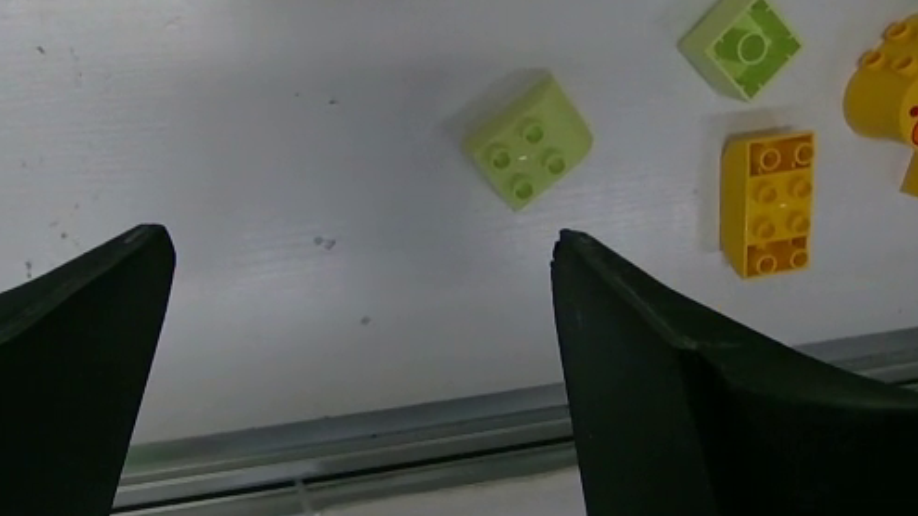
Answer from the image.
What's the left-right separation from the fingertips to the yellow brick @ column 766, row 201? No need to be exact. -> right: 0.17 m
Report fingertip-to-lime brick @ column 529, row 138 range. No need to be exact. -> 0.15 m
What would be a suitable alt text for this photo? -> Toy building bricks lie scattered on a pale surface between two dark gripper fingers.
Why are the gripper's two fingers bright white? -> They aren't white; the gripper's fingers are dark, nearly black.
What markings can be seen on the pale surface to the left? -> Small dark specks
Would the gripper still be short of the yellow brick @ column 766, row 201 after advancing 0.07 m in the direction it points? True or false? -> true
